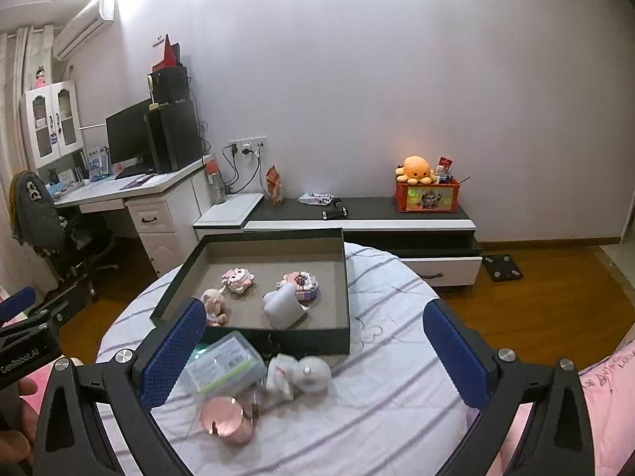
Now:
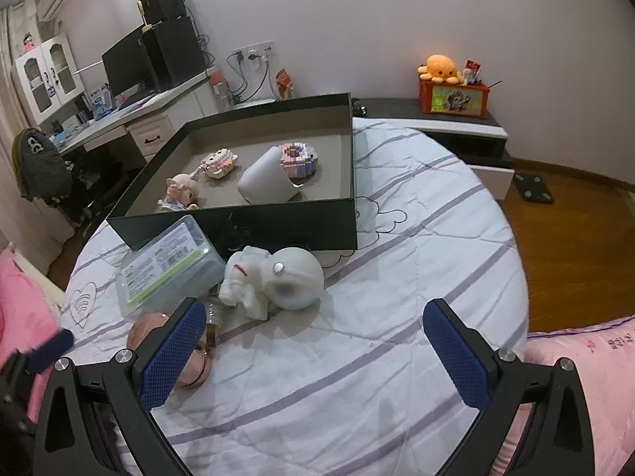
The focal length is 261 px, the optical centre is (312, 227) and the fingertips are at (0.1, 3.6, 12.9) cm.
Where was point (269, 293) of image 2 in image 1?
[297, 384]
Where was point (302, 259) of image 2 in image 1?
[319, 365]
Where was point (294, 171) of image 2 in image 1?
[302, 296]
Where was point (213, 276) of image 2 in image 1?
[259, 374]
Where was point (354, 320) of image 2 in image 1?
[350, 398]
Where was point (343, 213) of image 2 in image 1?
[342, 335]
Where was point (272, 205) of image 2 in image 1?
[295, 330]
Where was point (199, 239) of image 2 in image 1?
[251, 352]
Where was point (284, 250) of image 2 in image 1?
[306, 358]
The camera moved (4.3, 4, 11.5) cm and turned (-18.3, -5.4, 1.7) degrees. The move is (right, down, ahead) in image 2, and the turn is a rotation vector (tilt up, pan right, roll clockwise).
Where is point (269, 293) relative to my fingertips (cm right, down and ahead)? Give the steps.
Same point in image 1: (297, 384)
Lens distortion: large, but it has little effect on this depth
Without the rotation = (297, 384) rotated by (18.3, 5.4, -1.7) degrees = (325, 286)
Parallax in x = 325 - 269 = 56 px
Pixels from centre = 325 - 312 = 13 px
Depth = (focal length * move right - pixels from centre * move ahead) / parallax = (261 * 4.3 - 13 * 11.5) / 56 = (1122.3 - 149.5) / 56 = 972.8 / 56 = 17.4 cm
Right of the camera: about -3.0 cm
Down from the camera: about 4.6 cm
Offset = (right, down, depth) - fingertips = (-3.0, 4.6, 17.4) - (0.1, 3.6, 12.9) = (-3.1, 1.0, 4.5) cm
If I closed now, would that point be between the fingertips? no
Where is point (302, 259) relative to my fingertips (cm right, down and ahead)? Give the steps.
Same point in image 1: (319, 365)
Lens distortion: large, but it has little effect on this depth
Without the rotation = (319, 365) rotated by (18.3, 5.4, -1.7) degrees = (344, 271)
Parallax in x = 344 - 302 = 42 px
Pixels from centre = 344 - 312 = 32 px
Depth = (focal length * move right - pixels from centre * move ahead) / parallax = (261 * 4.3 - 32 * 11.5) / 42 = (1122.3 - 368) / 42 = 754.3 / 42 = 18.0 cm
Right of the camera = (x - centre x) * depth / focal length = (302 - 312) * 18.0 / 261 = -0.7 cm
Down from the camera = (y - centre y) * depth / focal length = (259 - 227) * 18.0 / 261 = 2.2 cm
Offset = (right, down, depth) - fingertips = (-0.7, 2.2, 18.0) - (0.1, 3.6, 12.9) = (-0.8, -1.4, 5.1) cm
If I closed now, would that point be between the fingertips? no
